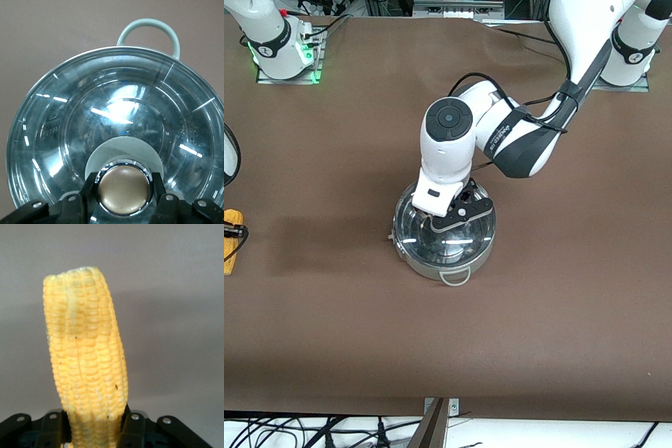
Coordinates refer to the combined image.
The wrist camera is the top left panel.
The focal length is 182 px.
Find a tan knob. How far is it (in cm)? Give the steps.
Position in the image: (123, 192)
Edge pixels: (98, 190), (149, 190)
Size in pixels = 149 - 98 = 51 px
Physical size: about 3.8 cm
Depth = focal length * physical size / size in pixels = 182 * 3.8 / 51 = 13.6 cm
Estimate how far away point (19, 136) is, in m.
0.19
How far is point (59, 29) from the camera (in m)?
0.31
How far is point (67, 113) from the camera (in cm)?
21.3
